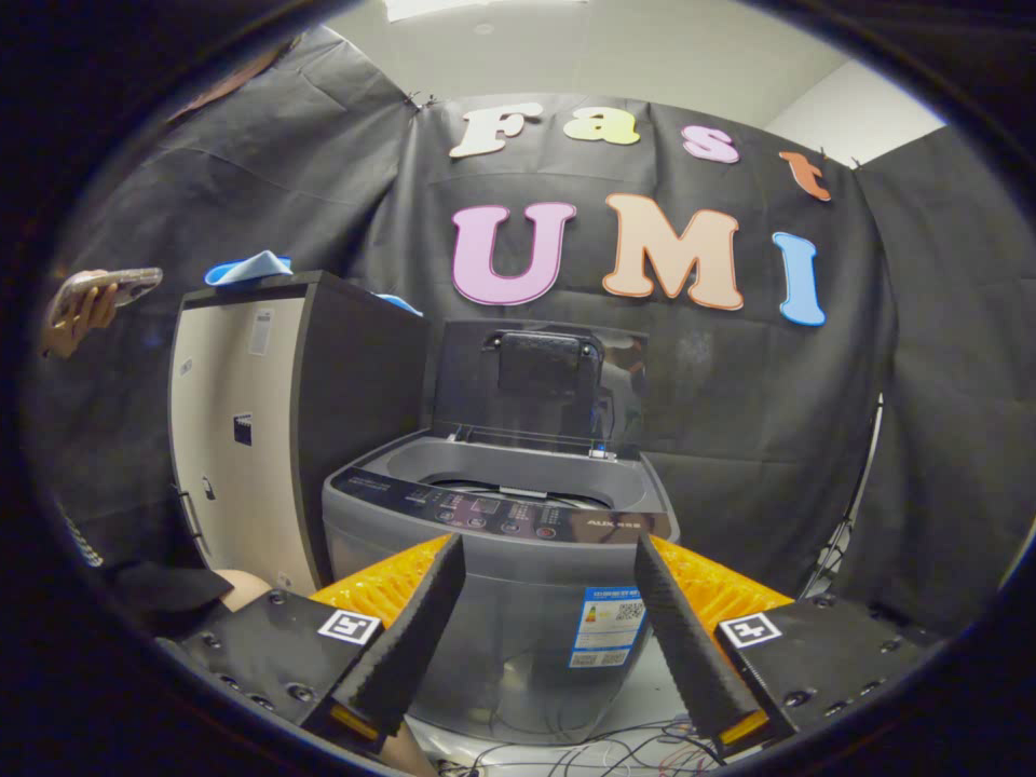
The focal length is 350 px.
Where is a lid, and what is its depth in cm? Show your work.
Pixel: (542, 379)
Endpoints: (439, 376), (643, 394)
Size in pixels = √((643 - 439)² + (394 - 376)²) = 205 px
Real size ≈ 33.8 cm
Depth = focal length × real size / size in pixels = 350 × 33.8 / 205 = 57.7 cm
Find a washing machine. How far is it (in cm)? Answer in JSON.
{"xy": [523, 473], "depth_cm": 49.4}
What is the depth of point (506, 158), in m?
0.739
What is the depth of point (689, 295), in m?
0.719
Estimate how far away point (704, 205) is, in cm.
70.9
